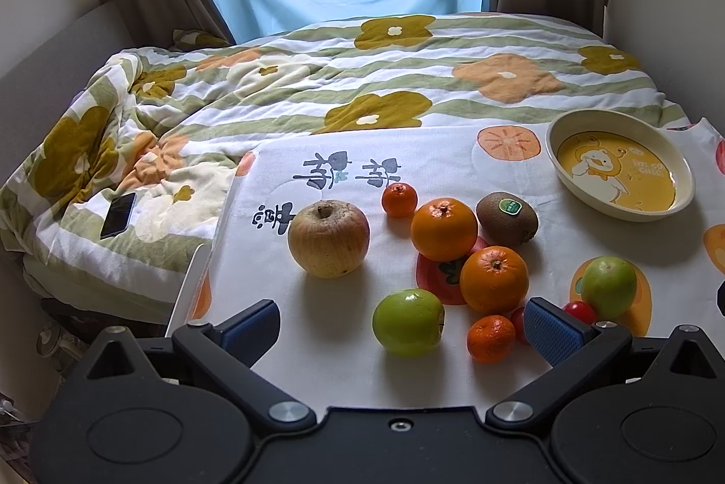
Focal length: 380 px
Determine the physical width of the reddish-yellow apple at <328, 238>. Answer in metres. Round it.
0.07
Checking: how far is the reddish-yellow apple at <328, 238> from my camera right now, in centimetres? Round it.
31
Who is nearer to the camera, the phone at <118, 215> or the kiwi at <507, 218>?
kiwi
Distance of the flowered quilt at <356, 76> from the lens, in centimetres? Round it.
103
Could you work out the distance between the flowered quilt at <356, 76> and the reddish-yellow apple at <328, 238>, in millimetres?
836
